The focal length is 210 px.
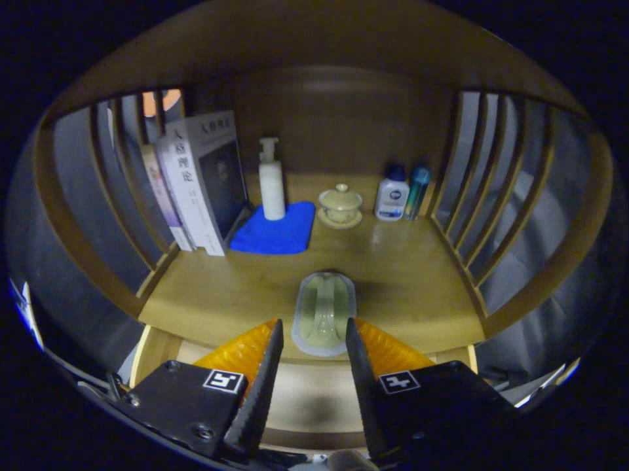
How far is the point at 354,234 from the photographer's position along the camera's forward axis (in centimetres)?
40.8

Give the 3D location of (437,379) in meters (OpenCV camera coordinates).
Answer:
(0.049, 0.066, 0.056)

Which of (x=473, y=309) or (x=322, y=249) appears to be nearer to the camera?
(x=473, y=309)

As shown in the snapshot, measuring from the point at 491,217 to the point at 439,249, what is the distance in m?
0.150

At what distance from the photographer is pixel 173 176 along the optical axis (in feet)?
0.840

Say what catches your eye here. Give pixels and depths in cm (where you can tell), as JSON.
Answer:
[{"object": "drawer", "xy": [314, 399], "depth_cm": 24.1}, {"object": "blue cloth", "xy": [278, 229], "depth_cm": 39.8}, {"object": "clear wrapper", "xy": [324, 313]}, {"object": "countertop stand leaning books", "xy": [202, 183], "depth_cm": 27.3}, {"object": "wooden countertop", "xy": [222, 294], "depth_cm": 29.1}, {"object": "teal bottle", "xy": [418, 190], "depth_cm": 39.5}]

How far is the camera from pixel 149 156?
0.229 meters

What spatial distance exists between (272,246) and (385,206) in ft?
0.788

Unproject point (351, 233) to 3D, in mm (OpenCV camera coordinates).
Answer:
(71, -5, 410)

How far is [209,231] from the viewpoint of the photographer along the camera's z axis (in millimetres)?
324

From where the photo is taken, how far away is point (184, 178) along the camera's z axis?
0.257 metres

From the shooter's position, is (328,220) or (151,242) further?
(328,220)

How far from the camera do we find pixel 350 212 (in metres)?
0.391

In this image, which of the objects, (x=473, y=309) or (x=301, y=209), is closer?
(x=473, y=309)

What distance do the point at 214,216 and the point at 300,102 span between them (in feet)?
0.907

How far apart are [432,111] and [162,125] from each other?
19.32 inches

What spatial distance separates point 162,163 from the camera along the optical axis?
0.794 ft

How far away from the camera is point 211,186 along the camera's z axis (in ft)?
0.989
